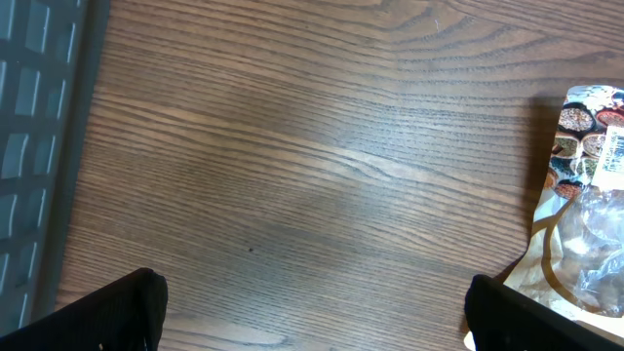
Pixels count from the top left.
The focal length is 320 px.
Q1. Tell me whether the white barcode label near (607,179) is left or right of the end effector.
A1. Right.

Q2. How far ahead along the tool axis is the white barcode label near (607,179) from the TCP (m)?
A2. 0.11 m.

